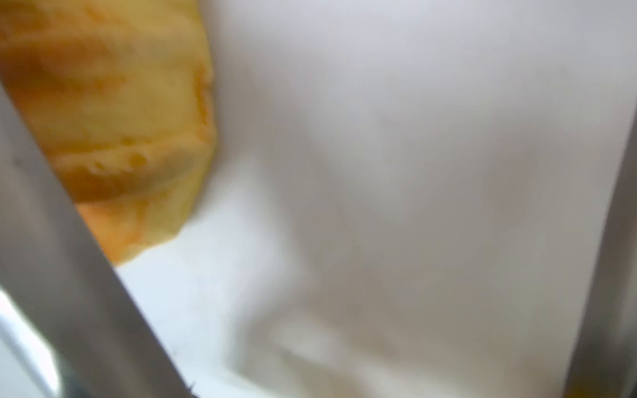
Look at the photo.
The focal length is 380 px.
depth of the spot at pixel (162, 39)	0.083 m
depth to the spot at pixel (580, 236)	0.080 m
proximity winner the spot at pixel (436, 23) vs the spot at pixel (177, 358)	the spot at pixel (436, 23)
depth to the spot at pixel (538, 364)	0.089 m
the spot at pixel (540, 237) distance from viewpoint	0.083 m
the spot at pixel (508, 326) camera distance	0.090 m
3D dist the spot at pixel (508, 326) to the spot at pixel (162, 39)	0.099 m
